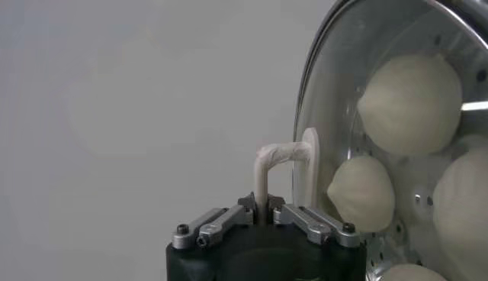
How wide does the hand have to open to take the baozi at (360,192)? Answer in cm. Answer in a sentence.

Side to side, the width of the baozi at (360,192) is about 5.5 cm.

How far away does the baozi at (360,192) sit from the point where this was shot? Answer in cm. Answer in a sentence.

From where the picture was taken, the baozi at (360,192) is about 22.7 cm away.

